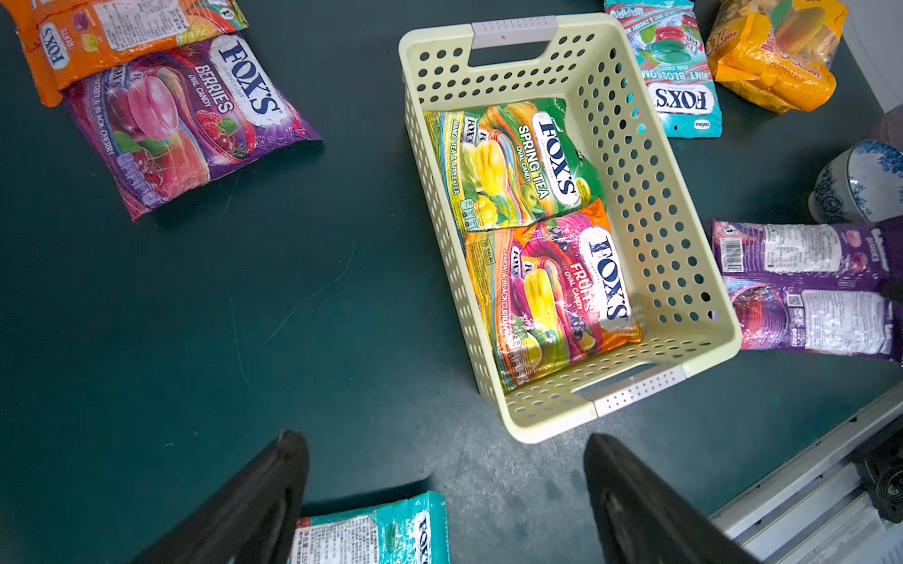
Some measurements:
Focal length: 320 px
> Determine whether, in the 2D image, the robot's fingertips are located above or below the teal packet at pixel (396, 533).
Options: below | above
above
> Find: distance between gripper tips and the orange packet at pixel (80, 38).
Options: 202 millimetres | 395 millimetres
395 millimetres
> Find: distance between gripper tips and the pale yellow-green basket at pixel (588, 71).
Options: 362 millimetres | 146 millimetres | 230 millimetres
362 millimetres
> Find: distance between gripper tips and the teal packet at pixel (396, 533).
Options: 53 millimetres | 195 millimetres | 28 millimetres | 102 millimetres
195 millimetres
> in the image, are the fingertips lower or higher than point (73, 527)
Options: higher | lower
higher
